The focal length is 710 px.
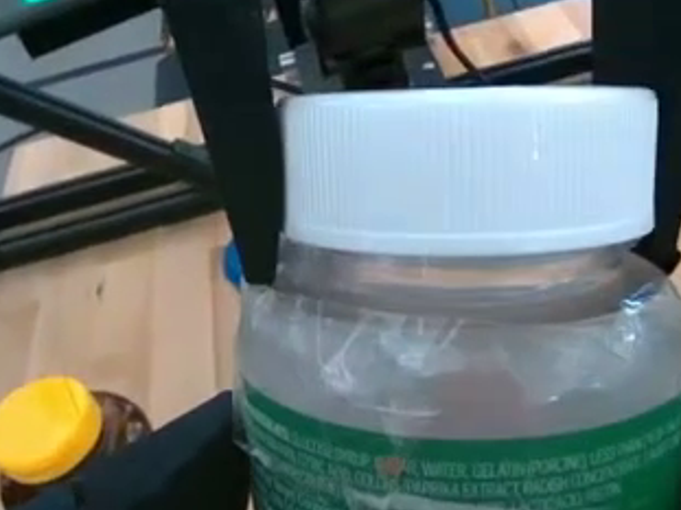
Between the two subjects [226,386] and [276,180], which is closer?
[276,180]

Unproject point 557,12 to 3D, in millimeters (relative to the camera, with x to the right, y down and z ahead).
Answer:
(214, -238, 693)

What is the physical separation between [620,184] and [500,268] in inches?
0.70

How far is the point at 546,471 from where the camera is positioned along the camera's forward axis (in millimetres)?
75

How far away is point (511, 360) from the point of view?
2.96 inches

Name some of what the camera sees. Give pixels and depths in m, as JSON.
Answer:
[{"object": "bottle", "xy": [463, 366], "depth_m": 0.075}]

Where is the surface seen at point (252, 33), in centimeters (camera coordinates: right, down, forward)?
(-1.0, -2.6, 8.5)

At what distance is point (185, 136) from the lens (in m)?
0.686

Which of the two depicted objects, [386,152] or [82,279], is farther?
[82,279]

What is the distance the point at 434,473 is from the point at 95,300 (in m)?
0.529

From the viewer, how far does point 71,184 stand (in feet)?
2.111

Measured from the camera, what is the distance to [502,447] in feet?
0.243

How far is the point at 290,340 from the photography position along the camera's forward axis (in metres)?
0.084

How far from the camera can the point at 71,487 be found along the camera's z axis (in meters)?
0.074

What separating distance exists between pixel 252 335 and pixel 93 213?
1.851 feet

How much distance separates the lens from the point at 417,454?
0.247 ft

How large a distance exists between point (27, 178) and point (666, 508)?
2.304 feet

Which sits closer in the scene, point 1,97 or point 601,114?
point 601,114
